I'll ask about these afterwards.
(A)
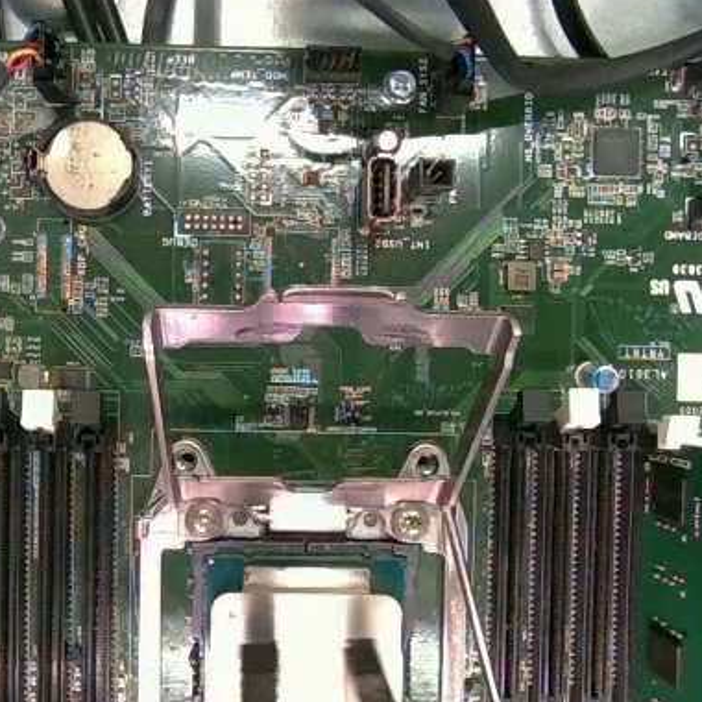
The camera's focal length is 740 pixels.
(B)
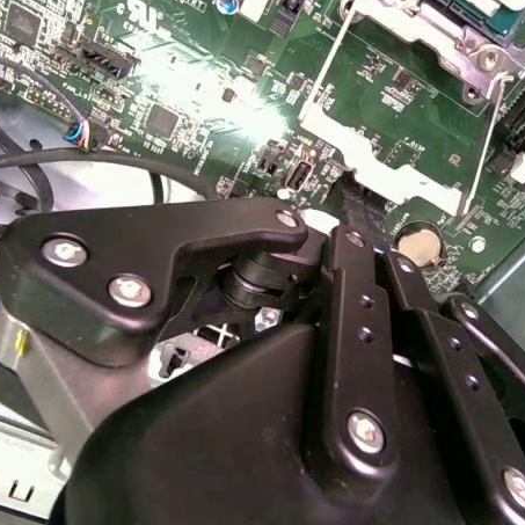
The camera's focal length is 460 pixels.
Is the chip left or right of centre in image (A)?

Right.

